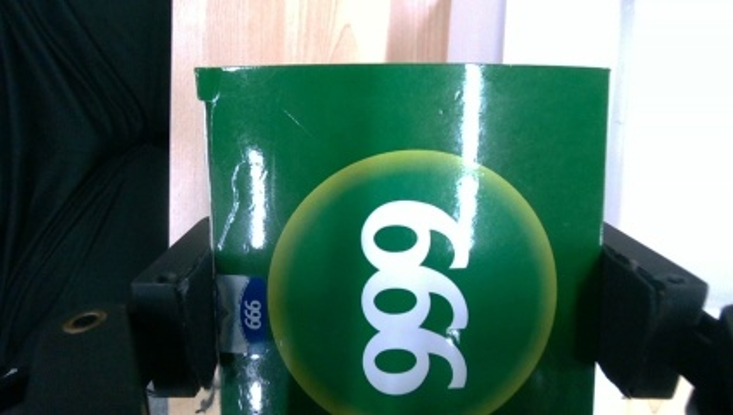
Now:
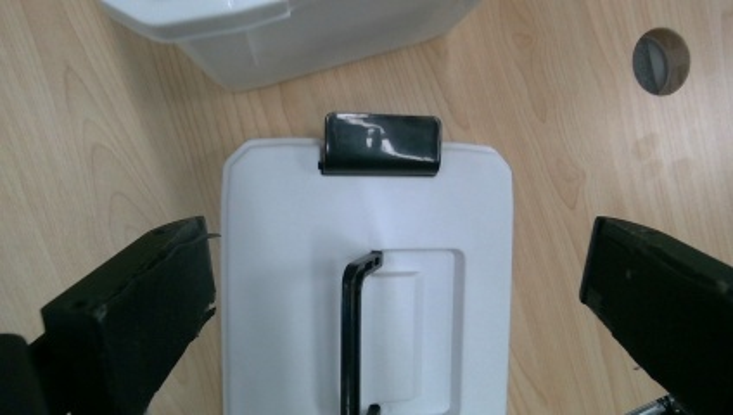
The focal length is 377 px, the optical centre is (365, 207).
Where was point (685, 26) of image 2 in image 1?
out of view
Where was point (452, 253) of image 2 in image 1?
out of view
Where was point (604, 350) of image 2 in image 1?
out of view
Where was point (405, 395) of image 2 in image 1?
out of view
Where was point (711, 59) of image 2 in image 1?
out of view
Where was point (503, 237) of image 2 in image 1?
out of view
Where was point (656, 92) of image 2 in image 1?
out of view
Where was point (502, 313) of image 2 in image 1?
out of view
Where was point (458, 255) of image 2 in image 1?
out of view
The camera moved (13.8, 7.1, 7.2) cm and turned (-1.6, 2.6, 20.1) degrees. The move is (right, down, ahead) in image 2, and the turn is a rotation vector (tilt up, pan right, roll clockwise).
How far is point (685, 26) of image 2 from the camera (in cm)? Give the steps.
In image 1: out of view, so can't triangulate
Depth: about 27.7 cm
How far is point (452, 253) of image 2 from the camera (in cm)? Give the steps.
In image 1: out of view, so can't triangulate
Depth: about 23.4 cm
